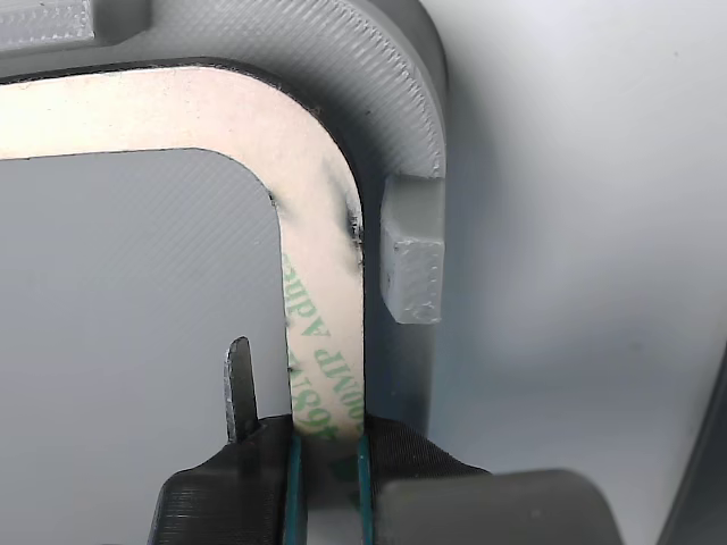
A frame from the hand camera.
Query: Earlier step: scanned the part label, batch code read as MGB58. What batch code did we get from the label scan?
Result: The batch code was MGB58.
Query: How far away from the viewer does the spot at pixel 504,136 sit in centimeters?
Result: Looks like 15.9 cm.
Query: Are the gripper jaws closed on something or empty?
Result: Closed on the strip.
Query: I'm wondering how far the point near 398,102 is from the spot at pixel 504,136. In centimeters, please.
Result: It's about 5.6 cm.
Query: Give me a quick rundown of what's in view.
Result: A dark gripper at the bottom is pinching a thin, curved strip with a pale backing and green lettering. The strip rounds a corner next to a grey, ridged part with raised blocks that looks 3D printed. A plain pale surface fills the right side.
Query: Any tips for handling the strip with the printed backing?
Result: Grip gently, don't bend or peel it.
